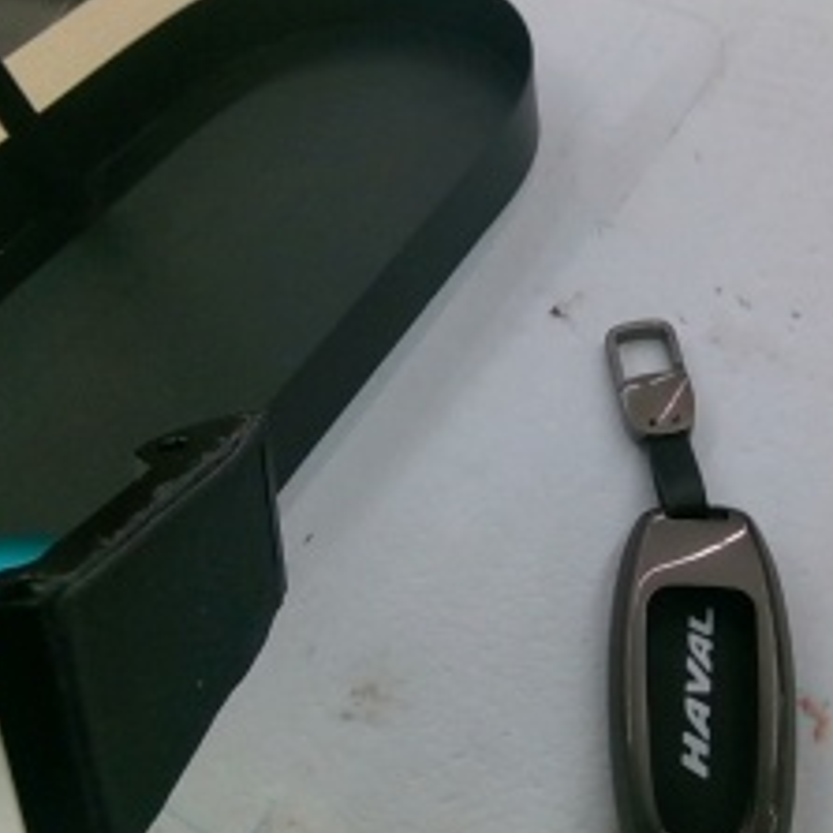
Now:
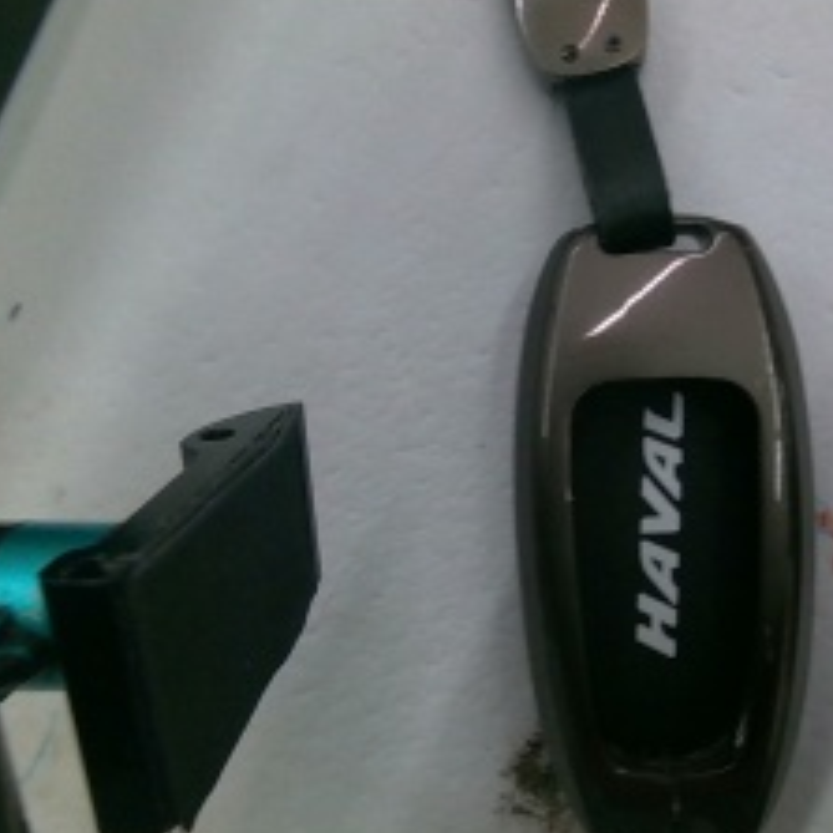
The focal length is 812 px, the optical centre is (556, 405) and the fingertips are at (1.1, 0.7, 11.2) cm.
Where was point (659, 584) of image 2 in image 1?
[697, 726]
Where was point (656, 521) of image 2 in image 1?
[695, 684]
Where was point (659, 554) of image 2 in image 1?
[697, 706]
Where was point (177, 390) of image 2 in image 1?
[396, 591]
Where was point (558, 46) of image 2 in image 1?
[646, 418]
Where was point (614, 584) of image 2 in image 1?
[669, 723]
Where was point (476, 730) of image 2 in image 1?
out of view
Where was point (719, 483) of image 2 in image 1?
[735, 662]
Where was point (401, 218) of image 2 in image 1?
[547, 505]
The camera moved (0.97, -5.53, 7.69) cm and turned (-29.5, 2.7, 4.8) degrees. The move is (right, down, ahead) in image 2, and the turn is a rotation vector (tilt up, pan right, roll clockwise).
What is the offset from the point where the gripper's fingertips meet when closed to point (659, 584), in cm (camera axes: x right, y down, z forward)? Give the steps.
In image 1: (697, 726)
Lens distortion: small
With the camera's turn undone = (697, 726) rotated by (29.5, -2.7, -4.8) degrees = (658, 281)
Disparity in y = 281 − 584 = -303 px
Pixels from centre = 281 − 405 = -124 px
Depth = (focal length × move down − pixels from centre × move ahead) ÷ disparity = (812 × (-5.53) − (-124) × 7.69) ÷ (-303) = (-4490.36 − (-953.56)) ÷ (-303) = -3536.8 ÷ (-303) = 11.7 cm
Right of the camera = (x − centre x) × depth ÷ focal length = (659 − 556) × 11.7 ÷ 812 = 1.5 cm
Down from the camera = (y − centre y) × depth ÷ focal length = (584 − 405) × 11.7 ÷ 812 = 2.6 cm
From the fingertips = (right, down, depth) − fingertips = (1.5, 2.6, 11.7) − (1.1, 0.7, 11.2) = (0.4, 1.9, 0.5) cm
Between the fingers? no
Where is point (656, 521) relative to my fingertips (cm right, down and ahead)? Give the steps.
In image 1: (695, 684)
Lens distortion: small
With the camera's turn undone = (695, 684) rotated by (29.5, -2.7, -4.8) degrees = (655, 243)
Disparity in y = 243 − 521 = -278 px
Pixels from centre = 243 − 405 = -162 px
Depth = (focal length × move down − pixels from centre × move ahead) ÷ disparity = (812 × (-5.53) − (-162) × 7.69) ÷ (-278) = (-4490.36 − (-1245.78)) ÷ (-278) = -3244.58 ÷ (-278) = 11.7 cm
Right of the camera = (x − centre x) × depth ÷ focal length = (656 − 556) × 11.7 ÷ 812 = 1.4 cm
Down from the camera = (y − centre y) × depth ÷ focal length = (521 − 405) × 11.7 ÷ 812 = 1.7 cm
From the fingertips = (right, down, depth) − fingertips = (1.4, 1.7, 11.7) − (1.1, 0.7, 11.2) = (0.3, 1.0, 0.5) cm
Between the fingers? maybe
